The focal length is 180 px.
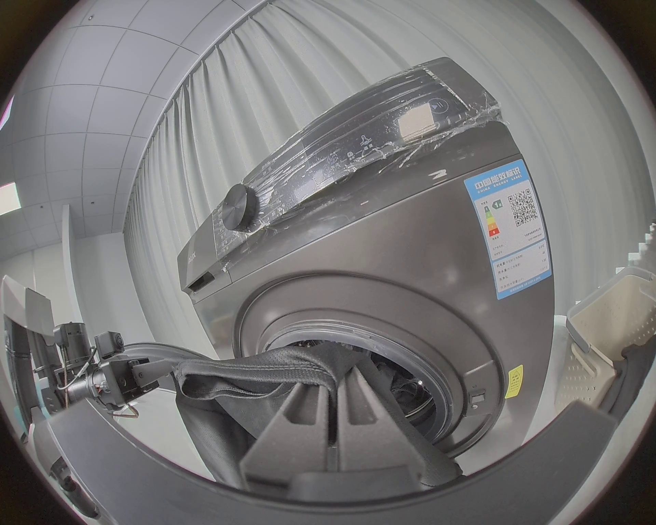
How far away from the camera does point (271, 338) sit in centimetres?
25.3

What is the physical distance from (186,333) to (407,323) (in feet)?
6.465

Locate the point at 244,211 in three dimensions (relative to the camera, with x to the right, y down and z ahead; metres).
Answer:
(-0.096, -0.059, 0.187)

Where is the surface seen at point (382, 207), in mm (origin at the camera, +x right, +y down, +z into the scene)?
(46, -48, 146)

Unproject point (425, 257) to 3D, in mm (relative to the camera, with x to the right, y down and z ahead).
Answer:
(84, -4, 142)

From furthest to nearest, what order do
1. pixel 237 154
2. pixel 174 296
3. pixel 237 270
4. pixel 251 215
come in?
pixel 174 296 > pixel 237 154 > pixel 237 270 > pixel 251 215

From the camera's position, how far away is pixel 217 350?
33.6 centimetres

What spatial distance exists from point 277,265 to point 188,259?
9.20 inches

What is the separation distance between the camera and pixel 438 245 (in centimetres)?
13.5

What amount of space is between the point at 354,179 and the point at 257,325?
254 millimetres

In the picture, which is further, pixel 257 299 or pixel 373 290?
pixel 257 299

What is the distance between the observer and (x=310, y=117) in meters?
0.671

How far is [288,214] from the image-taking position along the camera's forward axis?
0.176m

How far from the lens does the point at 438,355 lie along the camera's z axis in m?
0.161

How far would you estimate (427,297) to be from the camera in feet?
0.493

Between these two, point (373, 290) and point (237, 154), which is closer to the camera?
point (373, 290)

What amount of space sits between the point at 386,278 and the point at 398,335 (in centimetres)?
6.9

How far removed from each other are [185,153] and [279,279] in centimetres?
152.8

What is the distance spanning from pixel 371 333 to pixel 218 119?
1.432 meters

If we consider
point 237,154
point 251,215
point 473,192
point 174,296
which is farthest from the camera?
point 174,296

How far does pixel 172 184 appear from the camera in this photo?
113.0 cm

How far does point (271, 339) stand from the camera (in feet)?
0.827
